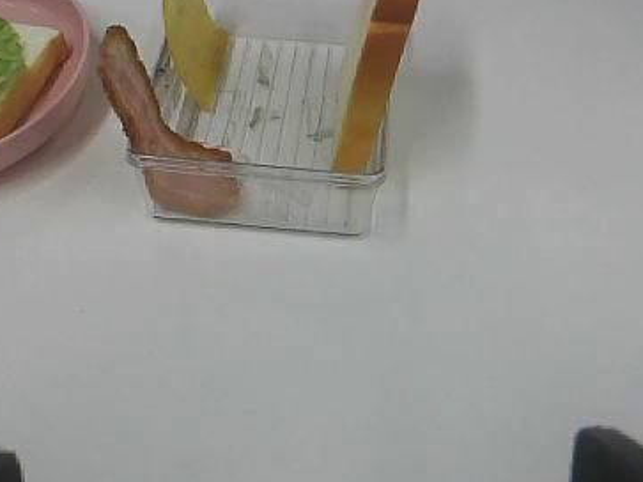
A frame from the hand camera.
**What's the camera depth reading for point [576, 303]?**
about 45.4cm

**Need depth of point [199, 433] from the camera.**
about 39.4cm

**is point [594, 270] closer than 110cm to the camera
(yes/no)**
yes

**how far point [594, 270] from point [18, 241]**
about 30.3cm

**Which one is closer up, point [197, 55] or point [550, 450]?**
point [550, 450]

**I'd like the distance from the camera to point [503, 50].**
about 59.3cm

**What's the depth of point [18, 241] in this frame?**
about 46.6cm

